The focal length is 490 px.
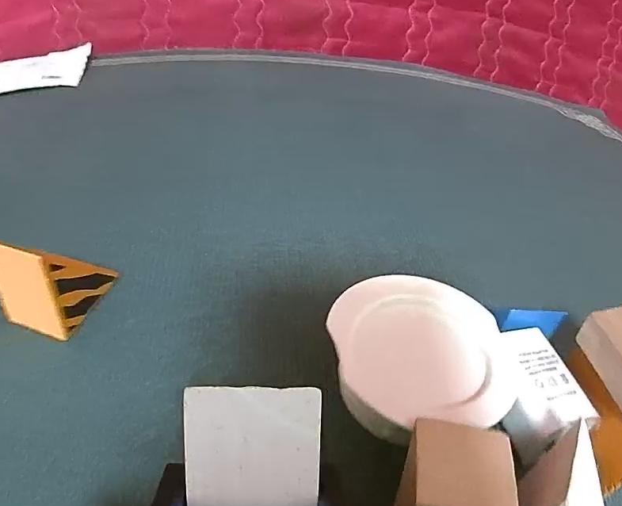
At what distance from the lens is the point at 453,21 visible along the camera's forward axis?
1.760 feet

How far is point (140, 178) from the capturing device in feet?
0.837

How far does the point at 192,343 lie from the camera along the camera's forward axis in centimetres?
16.8

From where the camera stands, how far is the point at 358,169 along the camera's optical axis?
11.46 inches

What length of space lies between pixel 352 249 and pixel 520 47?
1.666 ft

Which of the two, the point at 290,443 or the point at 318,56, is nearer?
the point at 290,443

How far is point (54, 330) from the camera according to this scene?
0.157 m

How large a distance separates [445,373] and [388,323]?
0.082ft

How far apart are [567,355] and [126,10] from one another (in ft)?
1.687

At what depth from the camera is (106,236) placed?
212 millimetres

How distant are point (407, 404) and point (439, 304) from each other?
0.046 m

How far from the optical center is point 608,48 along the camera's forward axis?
1.868 ft

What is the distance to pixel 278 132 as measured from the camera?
0.321m

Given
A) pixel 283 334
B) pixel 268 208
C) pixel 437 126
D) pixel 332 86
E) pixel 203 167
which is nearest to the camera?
pixel 283 334

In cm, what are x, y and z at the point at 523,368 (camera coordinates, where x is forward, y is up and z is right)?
(15.1, -3.6, 7.2)

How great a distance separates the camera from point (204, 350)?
0.166 meters

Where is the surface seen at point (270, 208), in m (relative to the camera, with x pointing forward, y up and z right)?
(0.244, 0.023, -0.020)

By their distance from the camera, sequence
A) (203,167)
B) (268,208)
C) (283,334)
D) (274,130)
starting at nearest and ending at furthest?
(283,334) < (268,208) < (203,167) < (274,130)

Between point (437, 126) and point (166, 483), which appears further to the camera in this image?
point (437, 126)

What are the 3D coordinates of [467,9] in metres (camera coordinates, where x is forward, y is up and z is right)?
(0.530, 0.305, 0.196)

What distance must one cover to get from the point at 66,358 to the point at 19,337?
2.4cm

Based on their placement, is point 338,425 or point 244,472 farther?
point 338,425
